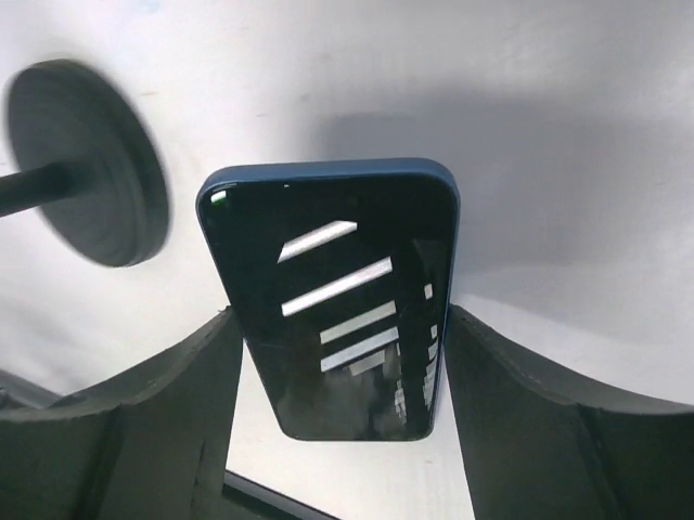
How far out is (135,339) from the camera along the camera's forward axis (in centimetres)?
30.6

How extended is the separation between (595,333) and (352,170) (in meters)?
0.104

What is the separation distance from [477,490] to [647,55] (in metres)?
0.123

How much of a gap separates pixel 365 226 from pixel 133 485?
77 mm

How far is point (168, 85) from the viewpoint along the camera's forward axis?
0.190 meters

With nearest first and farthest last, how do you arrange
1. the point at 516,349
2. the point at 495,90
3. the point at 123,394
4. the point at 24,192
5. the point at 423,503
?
the point at 123,394
the point at 516,349
the point at 495,90
the point at 24,192
the point at 423,503

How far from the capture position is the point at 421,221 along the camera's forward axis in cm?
11.3

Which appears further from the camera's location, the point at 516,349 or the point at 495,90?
the point at 495,90

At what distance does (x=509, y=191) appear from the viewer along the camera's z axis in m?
0.140

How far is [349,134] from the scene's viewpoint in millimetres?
158

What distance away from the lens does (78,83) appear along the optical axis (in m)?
0.201

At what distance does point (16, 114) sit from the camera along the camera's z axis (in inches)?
8.75

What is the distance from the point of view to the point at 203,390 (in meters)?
0.102

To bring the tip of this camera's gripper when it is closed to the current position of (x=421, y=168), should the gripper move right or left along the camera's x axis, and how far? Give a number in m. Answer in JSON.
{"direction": "right", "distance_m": 0.020}

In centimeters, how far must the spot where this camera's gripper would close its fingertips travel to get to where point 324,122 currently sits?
7.3

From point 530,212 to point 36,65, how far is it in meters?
0.243

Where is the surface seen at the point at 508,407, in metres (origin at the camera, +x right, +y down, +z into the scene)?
(0.034, 0.030, 0.089)

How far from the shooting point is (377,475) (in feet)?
0.778

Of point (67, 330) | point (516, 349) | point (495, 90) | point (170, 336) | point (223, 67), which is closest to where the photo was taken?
point (516, 349)

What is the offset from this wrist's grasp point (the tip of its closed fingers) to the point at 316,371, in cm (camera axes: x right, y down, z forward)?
(-1.0, 2.1, 0.4)

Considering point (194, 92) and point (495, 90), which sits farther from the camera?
point (194, 92)

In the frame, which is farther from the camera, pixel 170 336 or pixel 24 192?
pixel 170 336

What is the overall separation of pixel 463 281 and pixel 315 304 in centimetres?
6.2

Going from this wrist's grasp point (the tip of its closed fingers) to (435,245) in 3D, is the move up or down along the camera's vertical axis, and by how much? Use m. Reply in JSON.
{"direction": "up", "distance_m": 0.023}

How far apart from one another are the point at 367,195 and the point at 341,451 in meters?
0.185

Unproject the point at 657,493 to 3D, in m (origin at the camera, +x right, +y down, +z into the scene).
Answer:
(0.038, 0.028, 0.052)

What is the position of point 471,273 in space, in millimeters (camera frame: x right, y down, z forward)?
(46, 3, 159)
